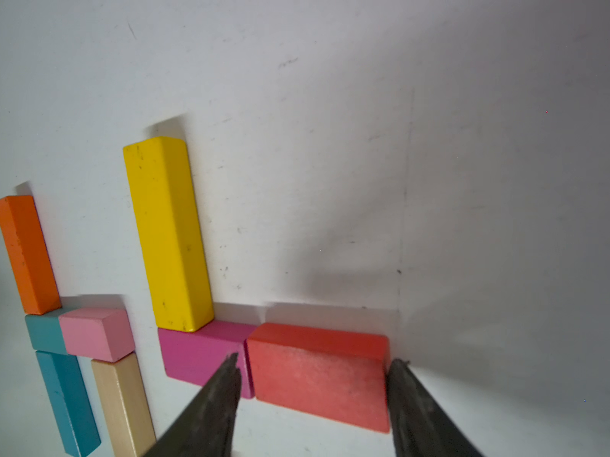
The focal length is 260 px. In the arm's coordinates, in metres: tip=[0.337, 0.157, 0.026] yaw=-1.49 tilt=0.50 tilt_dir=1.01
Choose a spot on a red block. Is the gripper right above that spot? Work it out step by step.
Red block: at (317, 368)
Going straight down, the gripper lands at: (323, 367)
Error right in the image ≈ -0.002 m
Error up in the image ≈ -0.002 m
Image right, in the arm's axes = (cos(yaw), sin(yaw)) = (cos(-1.49), sin(-1.49)) = (0.081, -0.997)
Image up, in the arm's axes = (-sin(yaw), cos(yaw)) = (0.997, 0.081)
Move = error right × image right + error up × image up = -0.002 × (0.081, -0.997) + (-0.002) × (0.997, 0.081) = (-0.002, 0.002) m
New position = tip + move = (0.337, 0.157) + (-0.002, 0.002) = (0.335, 0.159) m
Distance to move = √((-0.002)² + 0.002²) = 0.003 m
Lined up (within 0.02 m)? 0.003 < 0.02, so yes
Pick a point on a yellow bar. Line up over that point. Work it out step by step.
Yellow bar: at (157, 159)
Going straight down, the gripper lands at: (323, 367)
Error right in the image ≈ -0.083 m
Error up in the image ≈ 0.075 m
Image right, in the arm's axes = (cos(yaw), sin(yaw)) = (cos(-1.49), sin(-1.49)) = (0.081, -0.997)
Image up, in the arm's axes = (-sin(yaw), cos(yaw)) = (0.997, 0.081)
Move = error right × image right + error up × image up = -0.083 × (0.081, -0.997) + 0.075 × (0.997, 0.081) = (0.068, 0.089) m
New position = tip + move = (0.337, 0.157) + (0.068, 0.089) = (0.405, 0.246) m
Distance to move = √(0.068² + 0.089²) = 0.112 m
Lined up to begin with (within 0.02 m)? 0.112 ≥ 0.02, so no
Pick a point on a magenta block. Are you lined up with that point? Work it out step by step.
Magenta block: at (195, 353)
Going straight down, the gripper lands at: (323, 367)
Error right in the image ≈ -0.071 m
Error up in the image ≈ -0.016 m (measured in the arm's xy plane; from this camera angle, the point appears above the landing spot)
Image right, in the arm's axes = (cos(yaw), sin(yaw)) = (cos(-1.49), sin(-1.49)) = (0.081, -0.997)
Image up, in the arm's axes = (-sin(yaw), cos(yaw)) = (0.997, 0.081)
Move = error right × image right + error up × image up = -0.071 × (0.081, -0.997) + (-0.016) × (0.997, 0.081) = (-0.022, 0.069) m
New position = tip + move = (0.337, 0.157) + (-0.022, 0.069) = (0.315, 0.226) m
Distance to move = √((-0.022)² + 0.069²) = 0.072 m
Lined up (within 0.02 m)? 0.072 ≥ 0.02, so no
